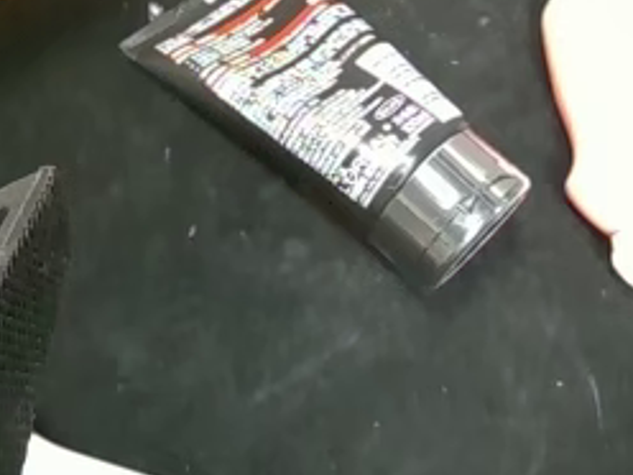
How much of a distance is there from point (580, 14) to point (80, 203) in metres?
0.187

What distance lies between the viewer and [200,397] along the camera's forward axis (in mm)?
244

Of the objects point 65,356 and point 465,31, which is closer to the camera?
point 65,356

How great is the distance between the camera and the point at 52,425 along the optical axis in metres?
0.231

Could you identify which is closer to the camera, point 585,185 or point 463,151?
point 463,151

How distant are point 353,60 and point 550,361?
0.391 ft

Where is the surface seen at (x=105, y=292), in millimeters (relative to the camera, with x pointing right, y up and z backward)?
(-63, -16, -245)

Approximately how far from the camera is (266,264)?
0.261 metres

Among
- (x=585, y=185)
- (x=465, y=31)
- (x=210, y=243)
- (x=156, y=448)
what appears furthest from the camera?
(x=465, y=31)

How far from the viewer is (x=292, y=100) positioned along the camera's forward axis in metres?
0.251

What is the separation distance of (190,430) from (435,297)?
0.296 ft

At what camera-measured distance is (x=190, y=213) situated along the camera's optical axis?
259 millimetres

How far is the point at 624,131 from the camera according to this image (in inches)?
11.29

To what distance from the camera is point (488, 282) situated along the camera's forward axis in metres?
0.280

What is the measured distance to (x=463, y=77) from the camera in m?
0.301

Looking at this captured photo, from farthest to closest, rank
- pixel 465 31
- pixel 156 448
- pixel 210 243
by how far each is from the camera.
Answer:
pixel 465 31 > pixel 210 243 > pixel 156 448

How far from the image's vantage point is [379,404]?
0.258 m

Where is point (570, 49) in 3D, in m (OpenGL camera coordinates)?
(0.091, 0.067, -0.294)

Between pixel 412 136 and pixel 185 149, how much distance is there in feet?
0.242

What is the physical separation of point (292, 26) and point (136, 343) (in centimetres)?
11.2

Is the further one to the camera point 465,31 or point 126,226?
point 465,31

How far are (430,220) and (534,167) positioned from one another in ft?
0.252

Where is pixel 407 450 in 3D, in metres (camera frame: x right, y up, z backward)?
(0.028, -0.065, -0.256)
